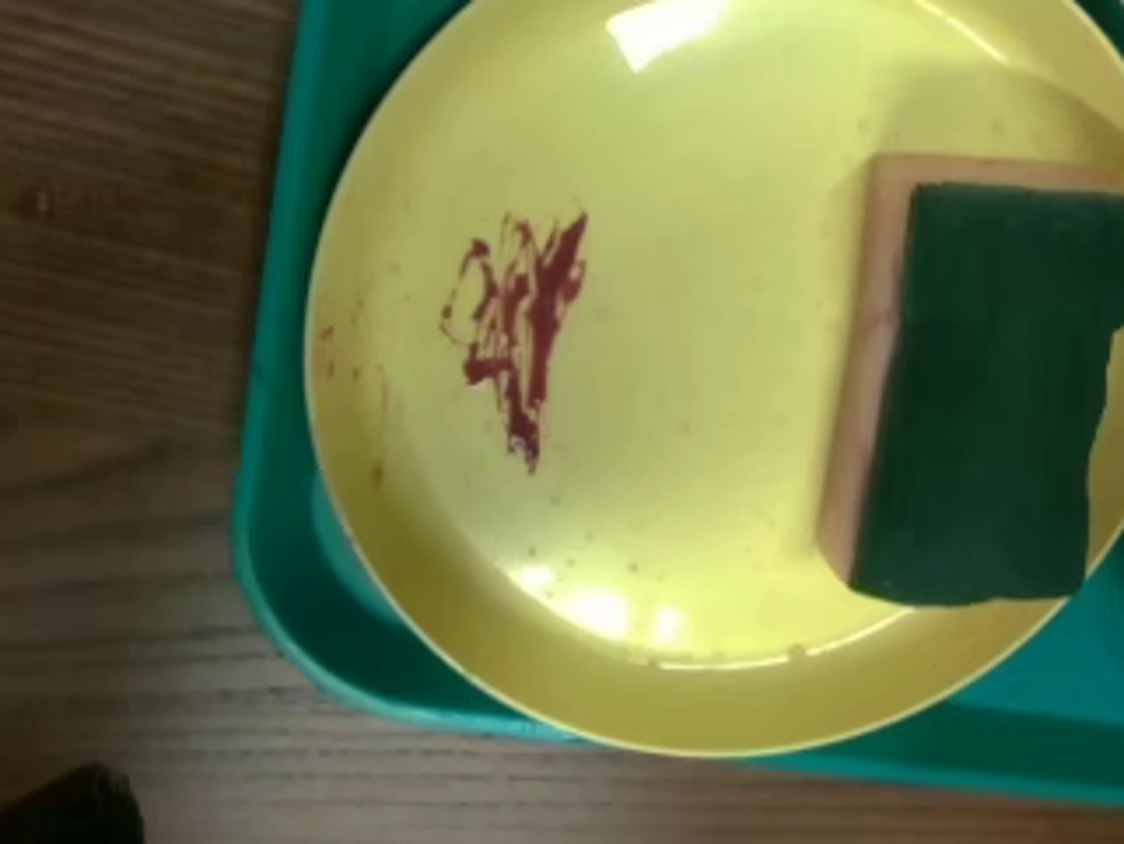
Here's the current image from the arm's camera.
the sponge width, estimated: 5.3 centimetres
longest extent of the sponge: 9.6 centimetres
